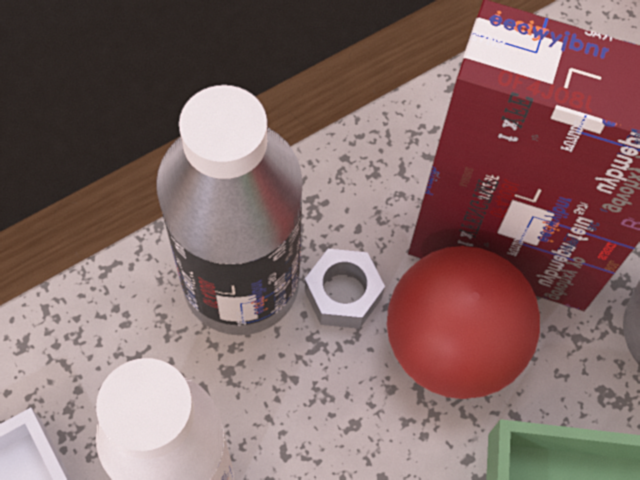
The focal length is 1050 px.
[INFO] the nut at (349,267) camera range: 19.4 in
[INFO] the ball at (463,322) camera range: 16.8 in
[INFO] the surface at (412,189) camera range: 20.5 in
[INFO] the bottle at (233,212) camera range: 15.0 in
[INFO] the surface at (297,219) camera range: 16.2 in
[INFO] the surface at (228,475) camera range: 16.6 in
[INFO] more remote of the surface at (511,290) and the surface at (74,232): the surface at (74,232)
